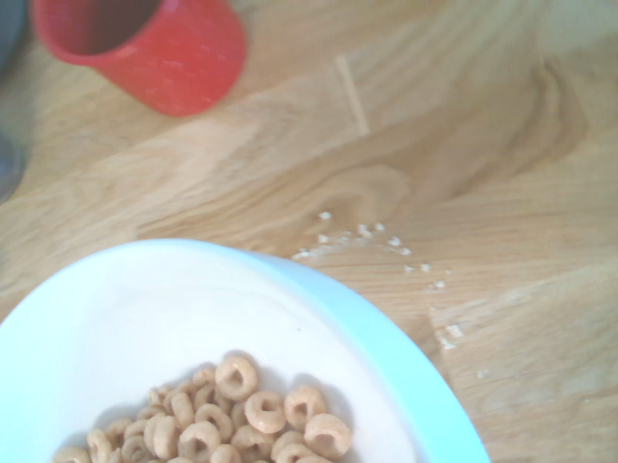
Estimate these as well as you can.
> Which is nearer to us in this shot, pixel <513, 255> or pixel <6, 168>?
Pixel <513, 255>.
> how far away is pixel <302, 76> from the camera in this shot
Approximately 13.1 inches.
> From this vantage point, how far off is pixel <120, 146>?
Approximately 14.4 inches.
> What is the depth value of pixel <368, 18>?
Approximately 12.8 inches.
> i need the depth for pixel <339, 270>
Approximately 11.8 inches.
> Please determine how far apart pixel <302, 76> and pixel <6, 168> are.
Approximately 8.0 inches.
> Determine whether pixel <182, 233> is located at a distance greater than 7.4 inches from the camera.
Yep.
